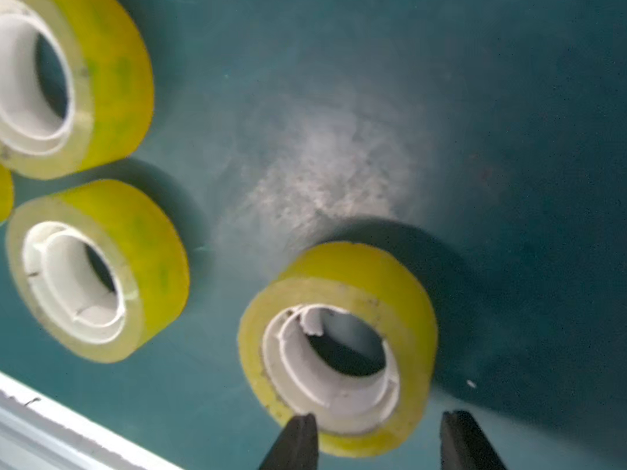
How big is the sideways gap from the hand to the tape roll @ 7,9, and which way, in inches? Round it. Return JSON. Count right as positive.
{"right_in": -3}

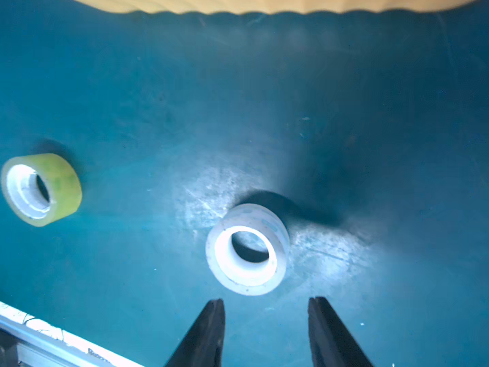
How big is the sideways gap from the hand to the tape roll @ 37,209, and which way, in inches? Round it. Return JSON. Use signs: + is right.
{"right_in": -6}

